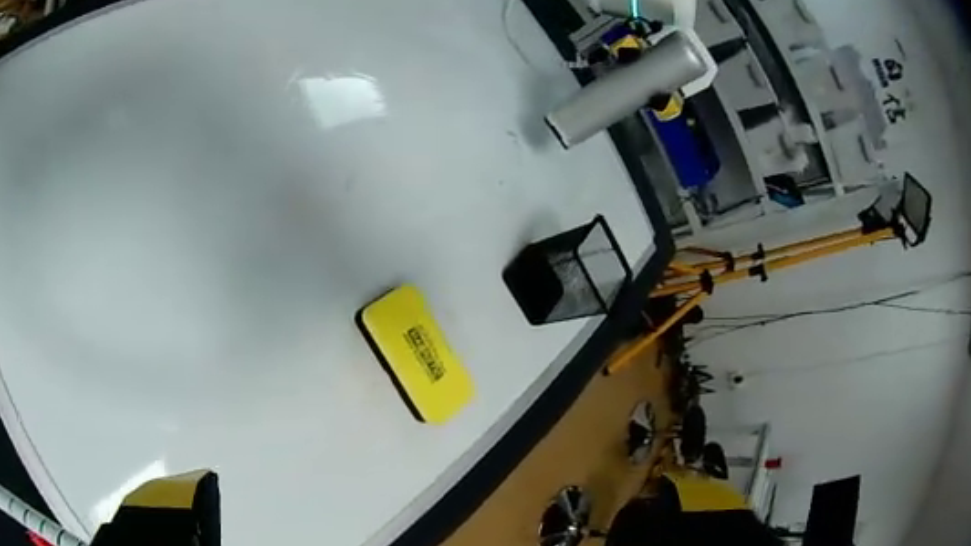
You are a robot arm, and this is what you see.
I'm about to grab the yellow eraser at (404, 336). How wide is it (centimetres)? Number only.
5.1

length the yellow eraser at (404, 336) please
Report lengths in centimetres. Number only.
11.0

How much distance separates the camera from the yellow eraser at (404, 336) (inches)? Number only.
11.5

